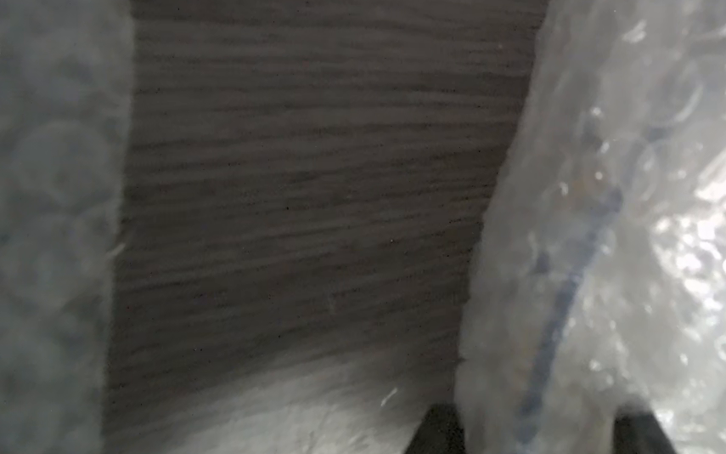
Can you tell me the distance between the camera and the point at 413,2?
108 millimetres

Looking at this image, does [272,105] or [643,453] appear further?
[272,105]

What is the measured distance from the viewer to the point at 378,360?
0.413ft

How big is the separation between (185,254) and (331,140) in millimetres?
29

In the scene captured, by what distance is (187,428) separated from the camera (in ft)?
0.38

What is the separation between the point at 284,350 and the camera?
11.8 cm

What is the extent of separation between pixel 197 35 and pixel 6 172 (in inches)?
1.19

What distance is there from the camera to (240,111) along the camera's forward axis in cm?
10.4

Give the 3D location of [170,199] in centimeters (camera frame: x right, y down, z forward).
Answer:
(-2.9, -0.5, 10.4)

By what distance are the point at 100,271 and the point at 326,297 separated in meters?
0.04

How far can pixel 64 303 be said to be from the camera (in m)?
0.10

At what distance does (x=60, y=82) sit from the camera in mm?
94

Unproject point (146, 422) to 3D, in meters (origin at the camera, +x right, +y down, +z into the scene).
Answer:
(-0.032, 0.028, 0.112)

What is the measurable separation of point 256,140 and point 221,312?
0.03m

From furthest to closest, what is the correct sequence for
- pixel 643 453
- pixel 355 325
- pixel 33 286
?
pixel 355 325 > pixel 33 286 > pixel 643 453

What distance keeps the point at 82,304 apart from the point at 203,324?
17 millimetres

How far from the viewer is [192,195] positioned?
0.346 feet

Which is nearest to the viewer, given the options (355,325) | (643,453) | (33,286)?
(643,453)

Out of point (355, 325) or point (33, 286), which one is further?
point (355, 325)

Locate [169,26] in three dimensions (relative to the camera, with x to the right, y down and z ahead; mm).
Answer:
(-29, -30, 97)

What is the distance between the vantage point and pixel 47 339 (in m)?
0.10

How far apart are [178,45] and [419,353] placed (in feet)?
0.24
